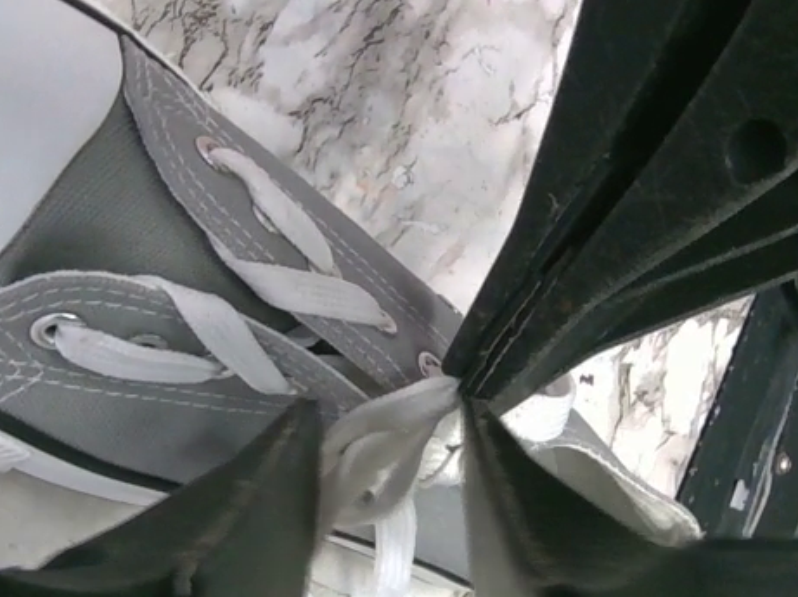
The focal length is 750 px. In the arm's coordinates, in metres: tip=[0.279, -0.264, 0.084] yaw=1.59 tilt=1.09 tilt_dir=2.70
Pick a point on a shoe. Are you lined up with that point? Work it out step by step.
Shoe: at (23, 243)
Spot straight below the gripper: (384, 414)
Error right in the picture ≈ -0.061 m
Error up in the picture ≈ 0.031 m
Picture right, in the arm's axes = (cos(yaw), sin(yaw)) = (cos(1.59), sin(1.59)) = (-0.019, 1.000)
Picture up, in the arm's axes = (-sin(yaw), cos(yaw)) = (-1.000, -0.019)
Move = error right * picture right + error up * picture up = -0.061 * (-0.019, 1.000) + 0.031 * (-1.000, -0.019) = (-0.030, -0.062) m
Goal = tip + move = (0.279, -0.264) + (-0.030, -0.062) = (0.249, -0.326) m
Distance to move = sqrt((-0.030)^2 + (-0.062)^2) = 0.069 m
Lined up (within 0.02 m)? 0.069 >= 0.02, so no
